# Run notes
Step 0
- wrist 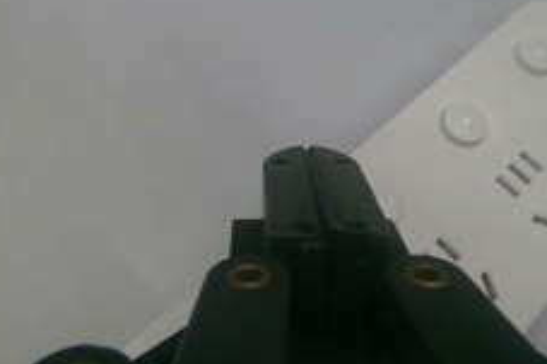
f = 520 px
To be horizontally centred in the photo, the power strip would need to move left.
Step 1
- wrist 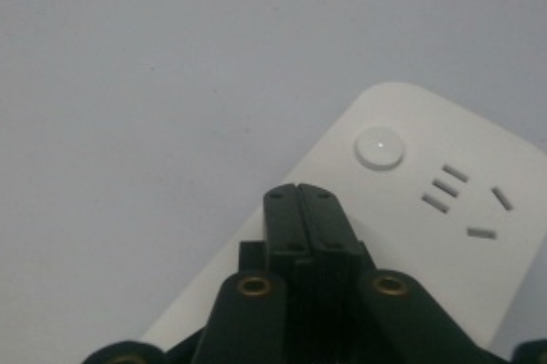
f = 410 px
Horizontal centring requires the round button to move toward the left.
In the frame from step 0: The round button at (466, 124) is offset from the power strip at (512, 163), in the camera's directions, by 12 mm left, 12 mm up and 4 mm forward.
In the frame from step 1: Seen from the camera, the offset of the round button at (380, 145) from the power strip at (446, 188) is 17 mm left, 13 mm up and 6 mm forward.
